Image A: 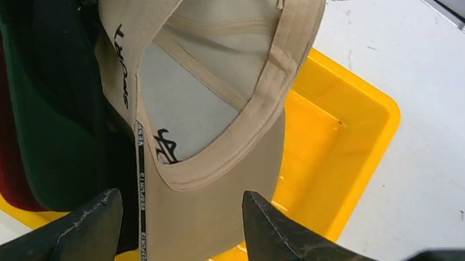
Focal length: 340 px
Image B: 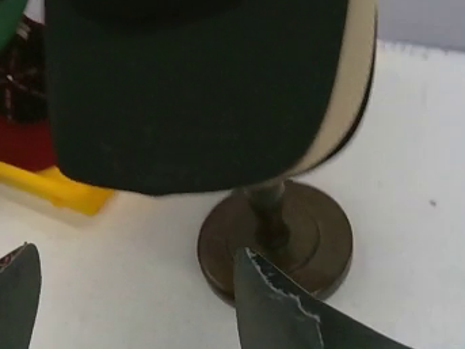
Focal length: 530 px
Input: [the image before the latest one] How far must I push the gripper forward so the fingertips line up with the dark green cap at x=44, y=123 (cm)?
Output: 8.0 cm
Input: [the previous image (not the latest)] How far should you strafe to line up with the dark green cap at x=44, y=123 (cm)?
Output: left: 9.5 cm
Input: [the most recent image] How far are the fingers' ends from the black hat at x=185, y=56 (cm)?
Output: 11.0 cm
